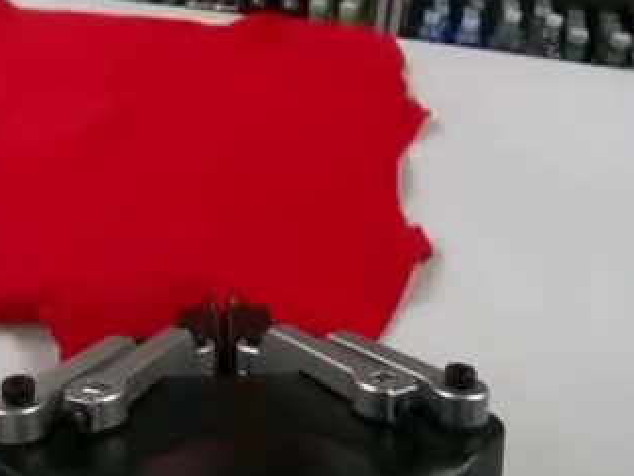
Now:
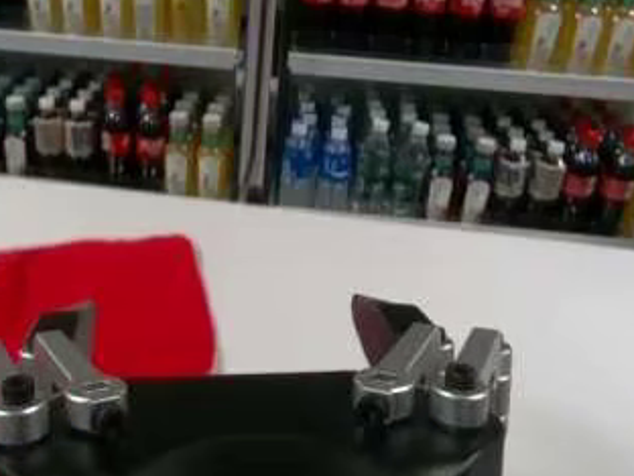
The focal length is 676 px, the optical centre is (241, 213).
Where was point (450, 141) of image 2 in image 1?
[582, 35]
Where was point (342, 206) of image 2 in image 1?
hidden
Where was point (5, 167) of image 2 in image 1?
hidden
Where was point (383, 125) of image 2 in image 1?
[515, 16]
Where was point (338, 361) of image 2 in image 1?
[454, 134]
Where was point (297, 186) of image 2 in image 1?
hidden
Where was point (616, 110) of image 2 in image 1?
out of view
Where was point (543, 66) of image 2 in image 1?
out of view
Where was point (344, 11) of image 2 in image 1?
out of view
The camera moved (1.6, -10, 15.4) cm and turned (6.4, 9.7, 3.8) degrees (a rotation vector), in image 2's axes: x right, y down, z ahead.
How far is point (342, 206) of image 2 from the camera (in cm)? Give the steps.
In image 1: hidden, so can't triangulate
Depth ≈ 146.1 cm
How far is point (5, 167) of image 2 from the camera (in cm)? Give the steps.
In image 1: hidden, so can't triangulate
Depth ≈ 152.3 cm
